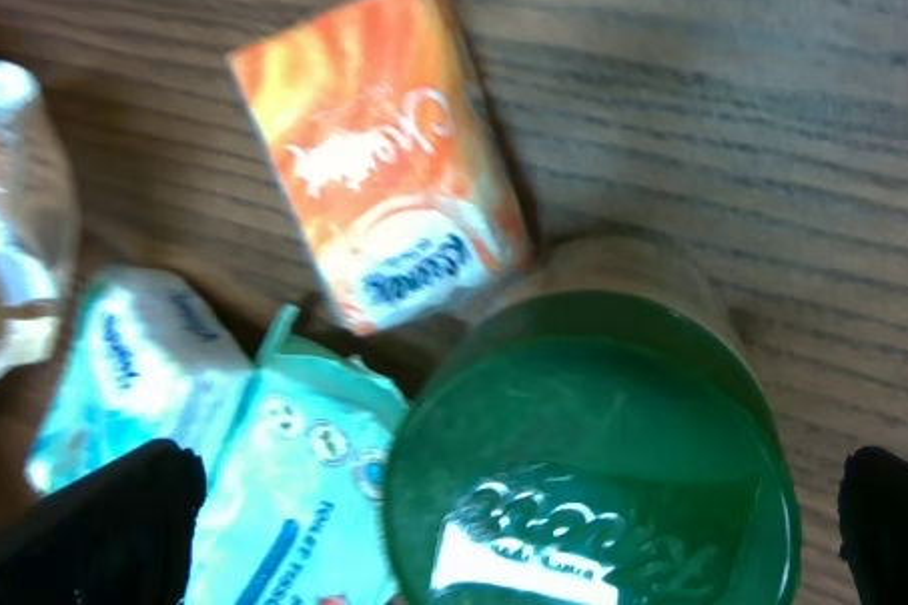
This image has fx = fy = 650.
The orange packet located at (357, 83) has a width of 5.1 centimetres.
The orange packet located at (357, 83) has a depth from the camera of 14.9 centimetres.
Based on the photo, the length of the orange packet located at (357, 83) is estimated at 7.4 centimetres.
